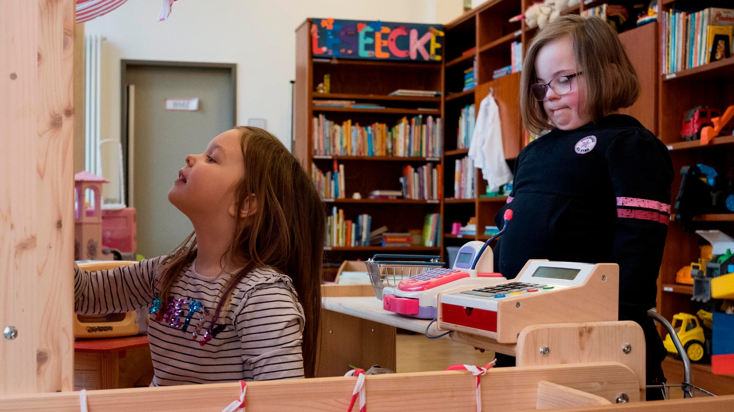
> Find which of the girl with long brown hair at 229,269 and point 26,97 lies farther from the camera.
the girl with long brown hair at 229,269
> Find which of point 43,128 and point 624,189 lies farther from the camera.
point 624,189
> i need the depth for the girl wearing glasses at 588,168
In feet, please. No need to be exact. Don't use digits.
six feet
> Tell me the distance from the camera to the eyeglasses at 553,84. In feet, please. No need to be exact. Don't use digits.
six feet
